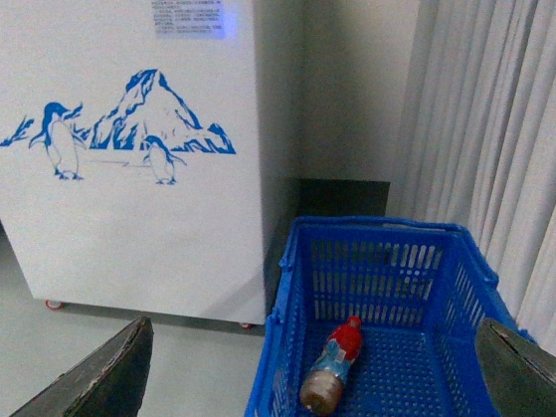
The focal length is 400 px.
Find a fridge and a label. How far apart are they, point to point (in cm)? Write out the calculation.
Fridge: at (129, 124), depth ≈ 59.2 cm
Label: at (180, 19), depth ≈ 51.0 cm
Difference in the image plane ≈ 14.8 cm
Depth difference = 59.2 - 51.0 = 8.2 cm
Distance = √(difference in the image plane² + depth difference²) = √(14.8² + 8.2²) = 16.9 cm
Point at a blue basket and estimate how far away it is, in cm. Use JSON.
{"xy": [414, 415], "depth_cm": 65.7}
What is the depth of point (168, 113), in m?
0.577
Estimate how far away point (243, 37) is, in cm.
52.0
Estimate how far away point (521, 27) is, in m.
0.533
